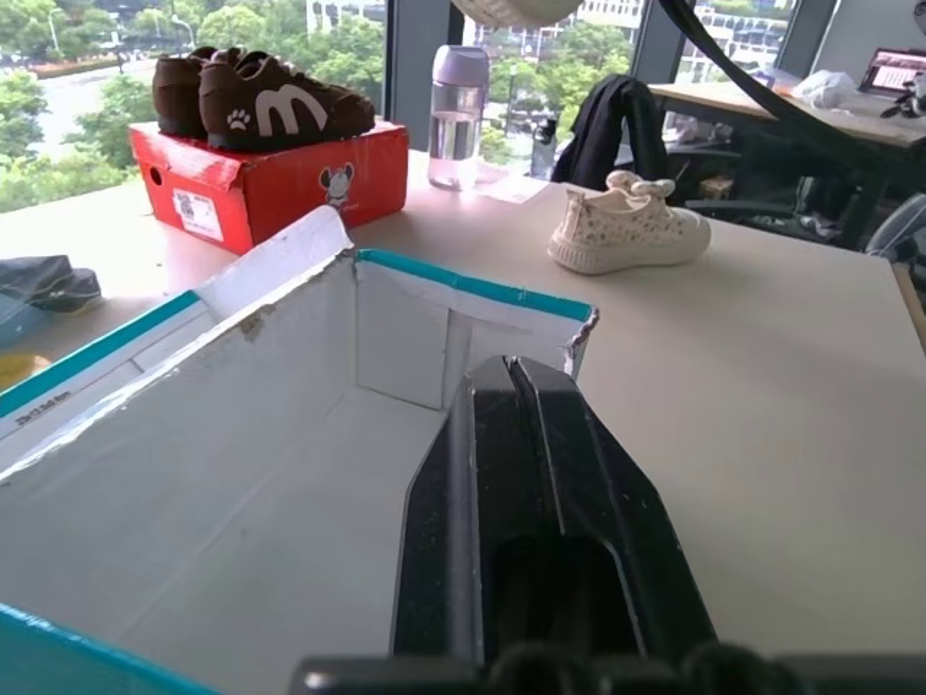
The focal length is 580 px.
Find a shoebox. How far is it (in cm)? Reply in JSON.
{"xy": [233, 199], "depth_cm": 45.4}
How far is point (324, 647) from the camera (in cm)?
20.0
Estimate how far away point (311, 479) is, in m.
0.268
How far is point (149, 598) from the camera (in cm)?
20.7
